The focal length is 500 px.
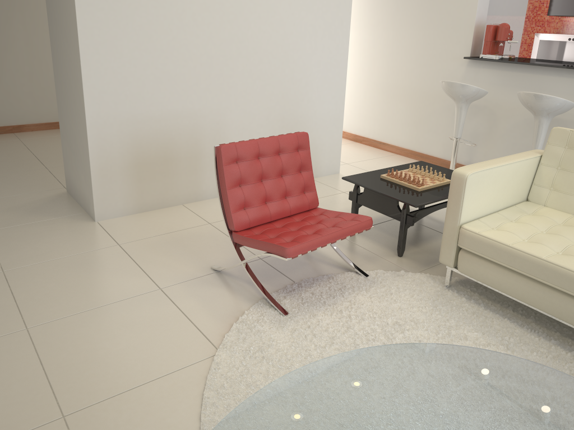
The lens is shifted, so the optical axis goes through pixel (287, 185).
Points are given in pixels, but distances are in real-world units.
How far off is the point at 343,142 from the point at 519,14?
2.51 m

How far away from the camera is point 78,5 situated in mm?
3265

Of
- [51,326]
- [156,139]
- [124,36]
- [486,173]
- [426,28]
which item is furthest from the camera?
[426,28]

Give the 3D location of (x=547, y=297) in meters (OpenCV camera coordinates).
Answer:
(1.28, 0.55, 2.45)

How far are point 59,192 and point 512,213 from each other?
3.60 meters

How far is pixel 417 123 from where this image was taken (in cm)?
571

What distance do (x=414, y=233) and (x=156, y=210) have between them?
2041mm

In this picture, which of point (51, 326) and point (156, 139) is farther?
point (156, 139)

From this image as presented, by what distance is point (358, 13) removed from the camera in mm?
6161

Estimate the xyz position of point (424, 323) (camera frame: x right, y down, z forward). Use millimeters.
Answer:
(724, 724, 2609)

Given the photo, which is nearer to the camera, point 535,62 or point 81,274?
point 81,274

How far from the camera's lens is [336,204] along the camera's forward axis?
14.1ft

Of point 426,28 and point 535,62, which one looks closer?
point 535,62

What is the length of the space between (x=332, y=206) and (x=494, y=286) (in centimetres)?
175

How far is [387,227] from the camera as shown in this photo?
385cm

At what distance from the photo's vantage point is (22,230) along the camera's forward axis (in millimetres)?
3550

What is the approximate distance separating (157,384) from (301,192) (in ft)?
4.87

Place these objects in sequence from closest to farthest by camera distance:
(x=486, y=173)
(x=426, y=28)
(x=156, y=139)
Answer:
(x=486, y=173), (x=156, y=139), (x=426, y=28)

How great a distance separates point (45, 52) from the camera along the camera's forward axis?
6.31m

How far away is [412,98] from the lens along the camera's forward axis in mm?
5708

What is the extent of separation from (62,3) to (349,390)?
325 centimetres

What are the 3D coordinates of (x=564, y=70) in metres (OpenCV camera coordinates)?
(2.43, -1.01, 4.35)

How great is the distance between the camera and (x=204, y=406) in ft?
6.56
